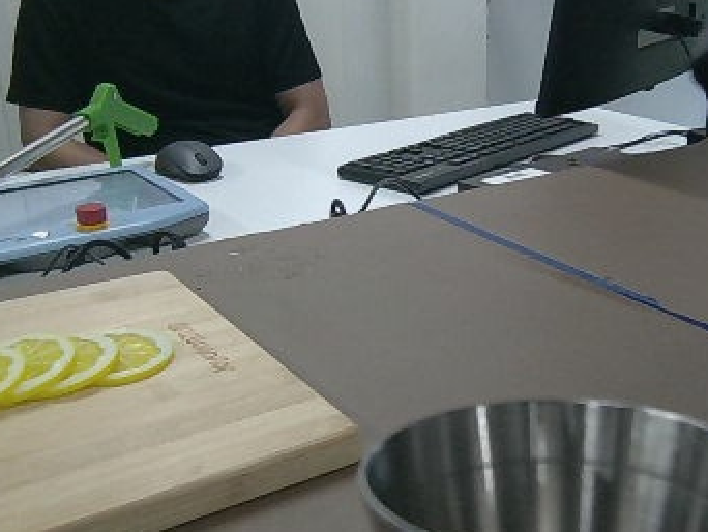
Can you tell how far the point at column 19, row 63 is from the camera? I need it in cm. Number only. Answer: 172.0
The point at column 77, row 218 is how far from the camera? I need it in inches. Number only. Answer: 38.6
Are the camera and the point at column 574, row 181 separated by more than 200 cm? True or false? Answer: false
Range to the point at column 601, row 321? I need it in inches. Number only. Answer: 21.9
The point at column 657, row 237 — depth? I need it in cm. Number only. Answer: 69.8
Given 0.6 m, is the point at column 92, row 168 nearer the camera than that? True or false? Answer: false
